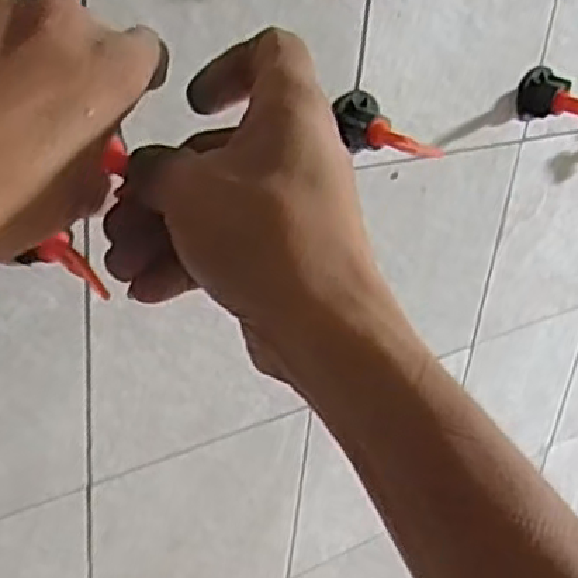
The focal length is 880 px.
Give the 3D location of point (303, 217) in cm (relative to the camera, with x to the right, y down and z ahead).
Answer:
(0.4, -2.1, 26.7)

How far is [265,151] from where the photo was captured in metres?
0.278

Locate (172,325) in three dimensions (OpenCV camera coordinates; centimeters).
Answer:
(-5.8, 1.8, 44.0)

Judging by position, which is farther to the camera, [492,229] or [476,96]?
[492,229]

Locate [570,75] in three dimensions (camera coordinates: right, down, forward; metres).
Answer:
(0.174, -0.132, 0.551)

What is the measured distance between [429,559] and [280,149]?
0.435 feet

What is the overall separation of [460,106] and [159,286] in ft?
0.859

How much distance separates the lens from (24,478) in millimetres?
422

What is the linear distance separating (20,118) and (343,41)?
21.6 centimetres

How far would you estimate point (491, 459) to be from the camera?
24.8 centimetres

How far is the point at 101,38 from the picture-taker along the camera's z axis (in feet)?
0.924

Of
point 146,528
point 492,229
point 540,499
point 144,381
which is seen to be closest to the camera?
point 540,499

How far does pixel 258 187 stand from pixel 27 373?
183mm

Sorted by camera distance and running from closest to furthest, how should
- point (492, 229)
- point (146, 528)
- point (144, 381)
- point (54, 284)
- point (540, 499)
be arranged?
point (540, 499) → point (54, 284) → point (144, 381) → point (146, 528) → point (492, 229)

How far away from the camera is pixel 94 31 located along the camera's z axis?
11.04 inches

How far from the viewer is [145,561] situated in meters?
0.502

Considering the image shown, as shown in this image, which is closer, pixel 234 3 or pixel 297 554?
pixel 234 3

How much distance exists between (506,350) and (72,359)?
1.219 feet

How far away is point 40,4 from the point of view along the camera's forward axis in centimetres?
27.5

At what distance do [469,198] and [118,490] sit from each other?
276 millimetres

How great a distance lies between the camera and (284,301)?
263 mm

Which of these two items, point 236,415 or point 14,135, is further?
point 236,415

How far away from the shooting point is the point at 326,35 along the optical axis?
430 mm
